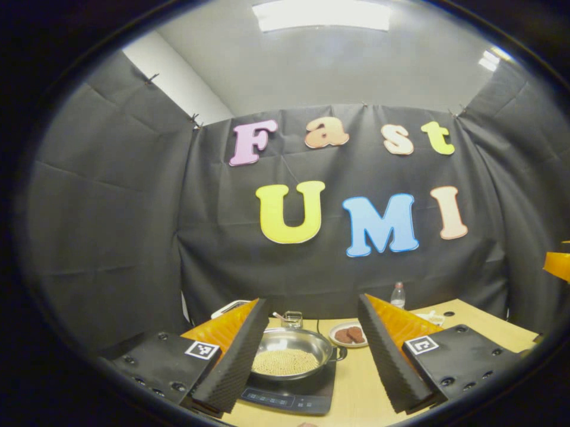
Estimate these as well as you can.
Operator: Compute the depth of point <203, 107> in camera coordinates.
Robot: 193.2 centimetres, roughly.
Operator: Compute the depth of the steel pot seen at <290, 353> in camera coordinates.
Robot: 45.7 centimetres, roughly.
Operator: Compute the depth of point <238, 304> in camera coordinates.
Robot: 72.6 centimetres, roughly.
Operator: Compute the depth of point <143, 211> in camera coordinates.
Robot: 81.7 centimetres, roughly.
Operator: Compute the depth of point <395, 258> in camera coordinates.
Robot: 77.8 centimetres, roughly.
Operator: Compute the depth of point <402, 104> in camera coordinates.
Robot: 185.7 centimetres, roughly.
